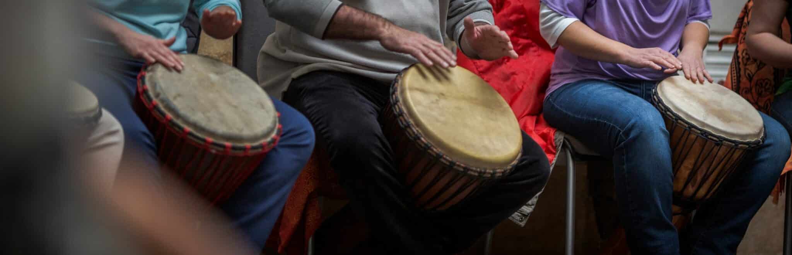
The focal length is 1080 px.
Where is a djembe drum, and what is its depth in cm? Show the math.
Position in the image: (207, 123)
Endpoints: (151, 66), (253, 169)
Size in the image = sqrt((253 - 151)**2 + (169 - 66)**2) = 145 px
Real size ~ 30.5 cm
Depth = focal length * real size / size in the image = 1080 * 30.5 / 145 = 227.2 cm
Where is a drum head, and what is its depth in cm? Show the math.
Position in the image: (213, 101)
Endpoints: (146, 72), (276, 126)
Size in the image = sqrt((276 - 146)**2 + (126 - 72)**2) = 141 px
Real size ~ 29.5 cm
Depth = focal length * real size / size in the image = 1080 * 29.5 / 141 = 226.0 cm
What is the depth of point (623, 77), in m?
3.177
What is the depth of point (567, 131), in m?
3.099
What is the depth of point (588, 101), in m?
3.019
